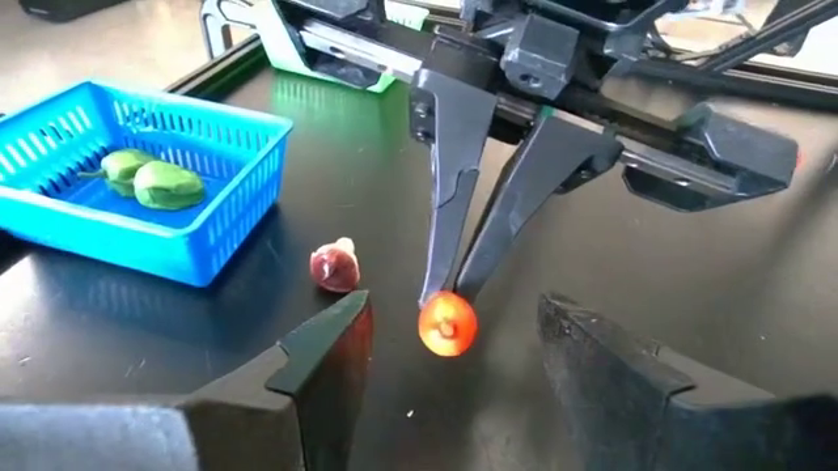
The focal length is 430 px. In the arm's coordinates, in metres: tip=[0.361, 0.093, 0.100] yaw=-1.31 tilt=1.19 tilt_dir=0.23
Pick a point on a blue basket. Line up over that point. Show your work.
Blue basket: pixel (144, 157)
Spot straight below the gripper: (457, 330)
Offset right in the picture ≈ -0.188 m
Offset up in the picture ≈ 0.172 m
Picture right, in the arm's axes = (cos(yaw), sin(yaw)) = (cos(-1.31), sin(-1.31)) = (0.258, -0.966)
Picture up, in the arm's axes = (-sin(yaw), cos(yaw)) = (0.966, 0.258)
Move = offset right × picture right + offset up × picture up = -0.188 × (0.258, -0.966) + 0.172 × (0.966, 0.258) = (0.118, 0.226) m
New position = tip + move = (0.361, 0.093) + (0.118, 0.226) = (0.479, 0.319) m
Length of the move = √(0.118² + 0.226²) = 0.255 m
Lined up to begin with (within 0.02 m)? 0.255 ≥ 0.02, so no
